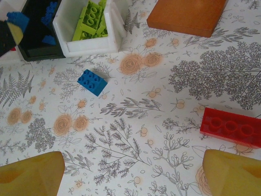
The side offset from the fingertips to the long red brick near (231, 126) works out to 118 millimetres to the right.
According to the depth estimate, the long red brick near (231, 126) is 188 millimetres from the camera.
